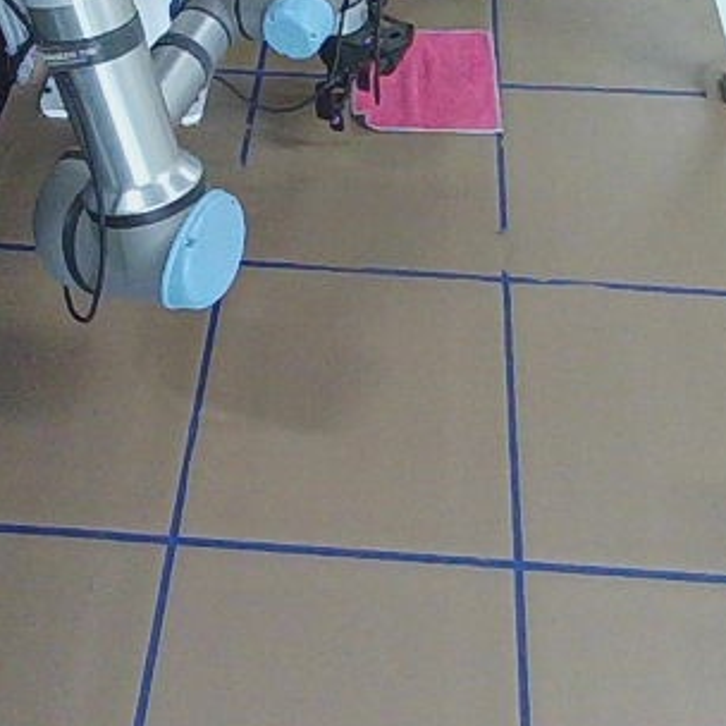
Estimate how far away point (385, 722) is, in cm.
91.0
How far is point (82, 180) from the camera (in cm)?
89.9
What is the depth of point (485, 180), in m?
1.344
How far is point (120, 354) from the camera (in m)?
1.161
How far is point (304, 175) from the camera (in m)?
1.348
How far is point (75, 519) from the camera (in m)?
1.032
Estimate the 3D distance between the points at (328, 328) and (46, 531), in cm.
42.9
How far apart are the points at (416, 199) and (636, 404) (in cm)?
43.1
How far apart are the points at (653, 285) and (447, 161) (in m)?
0.357
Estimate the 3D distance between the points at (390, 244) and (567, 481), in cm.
41.2
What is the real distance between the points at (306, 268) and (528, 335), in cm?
32.0
